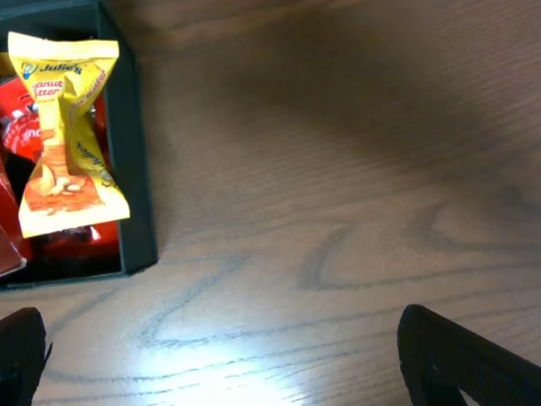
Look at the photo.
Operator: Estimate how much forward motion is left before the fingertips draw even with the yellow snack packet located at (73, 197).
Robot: 11.9 cm forward.
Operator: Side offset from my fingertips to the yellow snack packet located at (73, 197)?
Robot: Best guess: 8.3 cm to the left.
